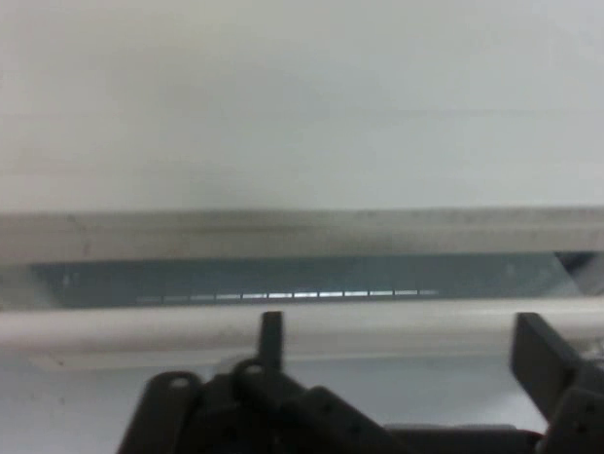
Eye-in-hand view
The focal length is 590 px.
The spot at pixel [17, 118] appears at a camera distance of 29 centimeters.
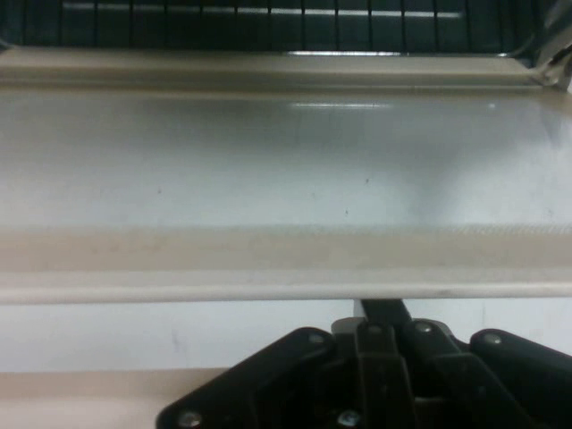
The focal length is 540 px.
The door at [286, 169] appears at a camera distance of 40 centimeters.
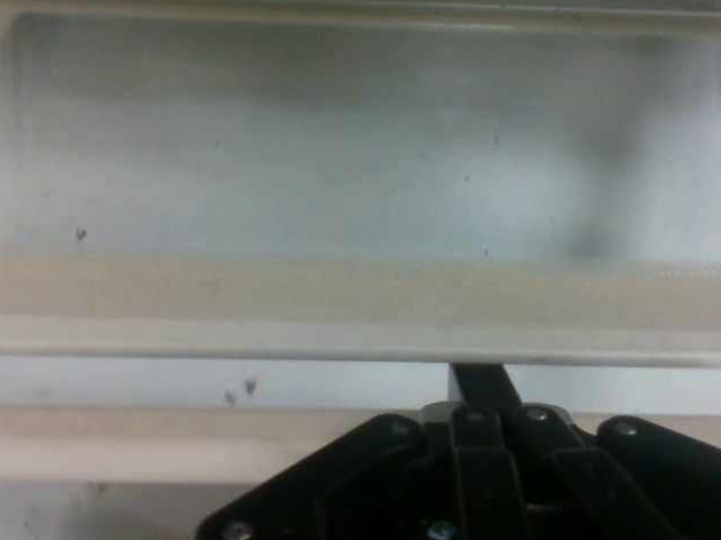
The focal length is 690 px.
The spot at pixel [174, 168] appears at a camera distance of 37 centimeters.
